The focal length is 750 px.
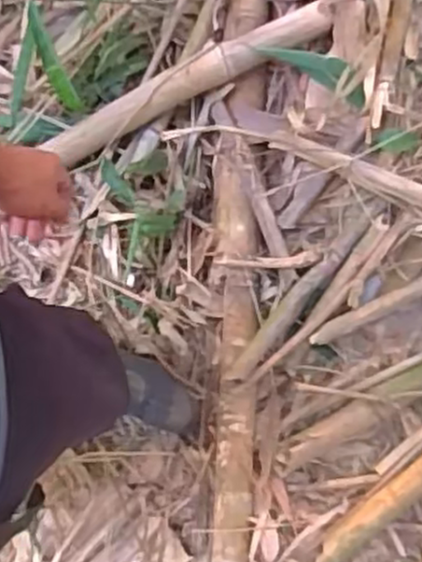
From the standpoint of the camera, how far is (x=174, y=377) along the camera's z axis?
1315mm

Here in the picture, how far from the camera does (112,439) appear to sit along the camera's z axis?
1.347 meters

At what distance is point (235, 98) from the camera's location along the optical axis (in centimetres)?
129.8

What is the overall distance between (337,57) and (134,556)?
3.001ft

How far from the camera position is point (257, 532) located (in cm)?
120.7

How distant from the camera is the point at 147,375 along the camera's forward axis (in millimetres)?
1289

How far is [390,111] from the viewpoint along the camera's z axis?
121.4 centimetres

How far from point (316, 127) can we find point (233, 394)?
463 mm

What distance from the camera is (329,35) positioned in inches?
49.20

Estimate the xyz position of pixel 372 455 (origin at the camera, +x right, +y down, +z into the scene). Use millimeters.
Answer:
(263, 285, 1222)

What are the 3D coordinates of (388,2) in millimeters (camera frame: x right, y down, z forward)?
(305, -478, 1284)

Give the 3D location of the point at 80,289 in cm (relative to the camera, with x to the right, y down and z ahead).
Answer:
(-23.0, 1.6, 131.9)

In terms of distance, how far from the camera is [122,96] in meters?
1.272

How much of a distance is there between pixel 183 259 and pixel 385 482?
496 mm

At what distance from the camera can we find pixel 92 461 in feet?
4.102

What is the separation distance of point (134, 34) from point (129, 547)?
91.5cm

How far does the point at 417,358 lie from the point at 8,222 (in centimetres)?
75.9

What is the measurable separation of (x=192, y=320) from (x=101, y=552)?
0.431 meters
